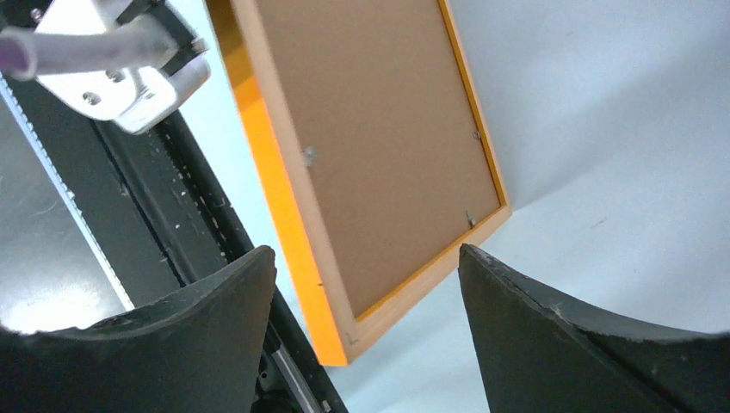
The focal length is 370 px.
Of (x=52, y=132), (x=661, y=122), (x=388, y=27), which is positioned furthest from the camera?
(x=661, y=122)

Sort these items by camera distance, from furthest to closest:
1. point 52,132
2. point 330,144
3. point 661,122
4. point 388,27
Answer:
point 661,122 → point 52,132 → point 388,27 → point 330,144

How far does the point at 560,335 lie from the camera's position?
2.77 inches

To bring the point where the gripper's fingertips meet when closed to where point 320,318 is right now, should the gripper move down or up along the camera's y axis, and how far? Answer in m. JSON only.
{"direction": "down", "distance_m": 0.036}

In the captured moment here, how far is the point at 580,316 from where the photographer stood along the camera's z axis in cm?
7.5

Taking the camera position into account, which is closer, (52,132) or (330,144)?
(330,144)

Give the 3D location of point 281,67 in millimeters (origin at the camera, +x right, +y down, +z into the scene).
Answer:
(-46, -75, 196)

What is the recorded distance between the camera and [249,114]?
176 millimetres

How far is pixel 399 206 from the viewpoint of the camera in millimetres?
257

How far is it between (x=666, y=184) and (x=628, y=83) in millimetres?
138

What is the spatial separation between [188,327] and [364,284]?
0.138 meters

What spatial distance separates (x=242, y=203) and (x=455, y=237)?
0.256m

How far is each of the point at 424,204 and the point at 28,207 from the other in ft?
1.478

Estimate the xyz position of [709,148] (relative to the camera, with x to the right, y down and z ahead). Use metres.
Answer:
(0.442, -0.077, 0.474)

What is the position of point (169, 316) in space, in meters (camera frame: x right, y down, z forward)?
(-0.041, 0.022, 0.076)

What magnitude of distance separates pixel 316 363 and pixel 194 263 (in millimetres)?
188

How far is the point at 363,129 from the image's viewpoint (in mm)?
244

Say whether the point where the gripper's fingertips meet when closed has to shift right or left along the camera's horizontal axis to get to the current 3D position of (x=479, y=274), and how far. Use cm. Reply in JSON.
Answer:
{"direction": "right", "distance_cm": 3.7}

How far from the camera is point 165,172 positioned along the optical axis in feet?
1.405

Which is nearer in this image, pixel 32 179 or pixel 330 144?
pixel 330 144

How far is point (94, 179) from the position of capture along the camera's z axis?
42.2 centimetres

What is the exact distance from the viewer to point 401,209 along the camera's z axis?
0.259m

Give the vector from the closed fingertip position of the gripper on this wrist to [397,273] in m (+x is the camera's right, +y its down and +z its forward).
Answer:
(0.019, 0.025, 0.088)

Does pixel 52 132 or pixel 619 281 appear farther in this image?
pixel 619 281

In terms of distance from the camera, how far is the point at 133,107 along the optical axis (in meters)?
0.137

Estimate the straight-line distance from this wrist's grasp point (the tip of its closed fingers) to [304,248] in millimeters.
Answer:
40

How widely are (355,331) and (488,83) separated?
0.372 m
